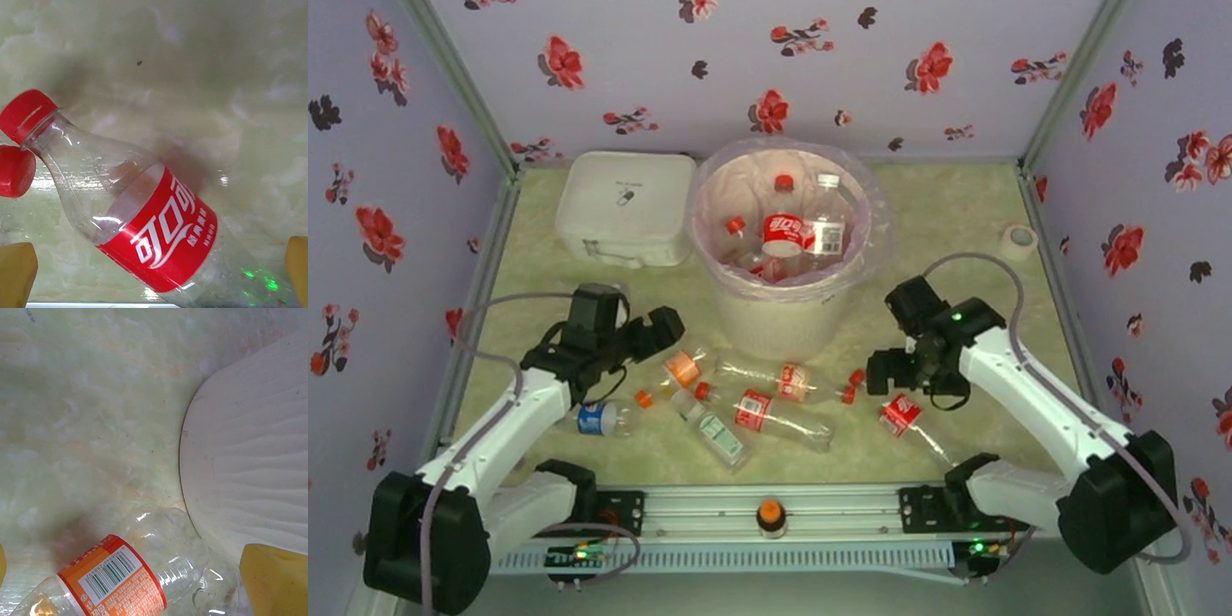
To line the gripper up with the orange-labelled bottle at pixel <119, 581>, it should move 0.001 metres to the left and 0.049 metres down.
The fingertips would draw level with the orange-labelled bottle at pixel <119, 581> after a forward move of 0.017 metres.
